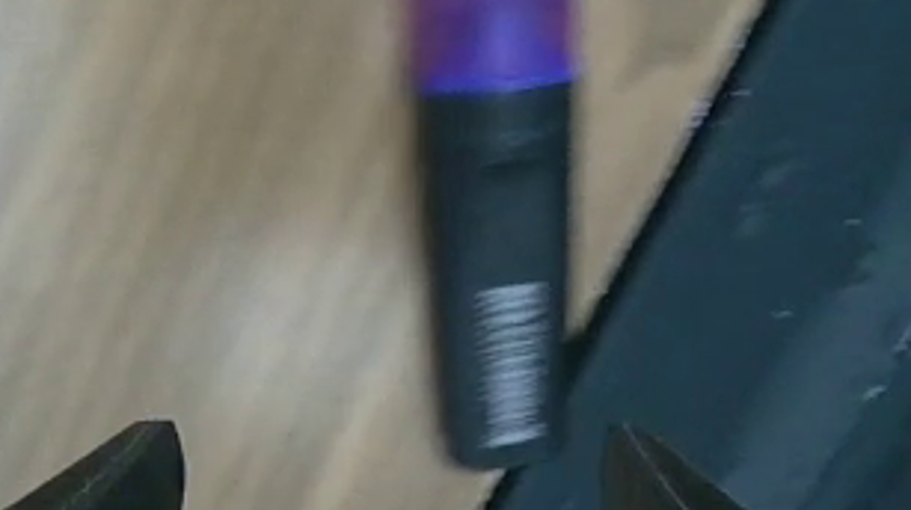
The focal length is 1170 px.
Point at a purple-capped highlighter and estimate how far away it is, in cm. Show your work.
Location: (491, 203)
Edges: (420, 173), (571, 168)
Apparent size = √((571 − 420)² + (173 − 168)²) = 151 px
True size ≈ 2.5 cm
Depth = focal length × true size / apparent size = 1170 × 2.5 / 151 = 19.4 cm
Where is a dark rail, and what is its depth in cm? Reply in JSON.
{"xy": [906, 262], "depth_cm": 23.2}
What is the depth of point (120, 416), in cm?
20.8
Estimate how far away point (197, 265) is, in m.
0.201
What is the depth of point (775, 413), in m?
0.239
